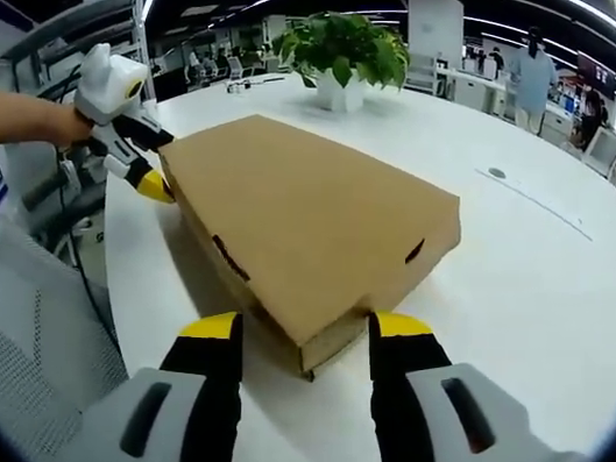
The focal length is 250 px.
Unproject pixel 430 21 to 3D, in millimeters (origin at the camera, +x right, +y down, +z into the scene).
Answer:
(2672, -4356, 3276)

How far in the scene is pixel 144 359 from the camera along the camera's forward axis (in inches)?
6.36

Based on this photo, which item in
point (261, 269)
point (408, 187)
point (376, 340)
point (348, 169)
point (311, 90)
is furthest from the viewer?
point (311, 90)

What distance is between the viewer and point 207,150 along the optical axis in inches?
8.69

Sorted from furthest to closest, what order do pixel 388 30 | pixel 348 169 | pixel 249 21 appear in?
pixel 249 21, pixel 388 30, pixel 348 169

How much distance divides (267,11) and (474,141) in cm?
688.2

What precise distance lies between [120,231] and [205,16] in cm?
709.5

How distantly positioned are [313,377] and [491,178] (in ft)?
1.406

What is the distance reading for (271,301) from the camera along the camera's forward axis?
0.103m

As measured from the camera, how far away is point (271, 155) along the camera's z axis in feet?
0.660

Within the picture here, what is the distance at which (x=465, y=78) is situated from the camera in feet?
6.688

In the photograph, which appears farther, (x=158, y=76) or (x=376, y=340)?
(x=158, y=76)

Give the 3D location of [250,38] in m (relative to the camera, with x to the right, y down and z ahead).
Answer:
(-1.505, -5.011, 4.872)

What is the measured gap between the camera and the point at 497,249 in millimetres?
232

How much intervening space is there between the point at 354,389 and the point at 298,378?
42 mm

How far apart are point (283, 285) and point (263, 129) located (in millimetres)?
197

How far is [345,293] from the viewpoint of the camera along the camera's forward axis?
10.4cm

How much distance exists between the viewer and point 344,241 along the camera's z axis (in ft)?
0.412

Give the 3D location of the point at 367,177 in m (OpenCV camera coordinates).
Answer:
(0.042, -0.037, 0.167)

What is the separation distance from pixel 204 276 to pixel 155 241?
0.104 meters

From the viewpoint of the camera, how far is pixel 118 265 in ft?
0.790

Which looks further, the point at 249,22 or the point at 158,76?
the point at 249,22
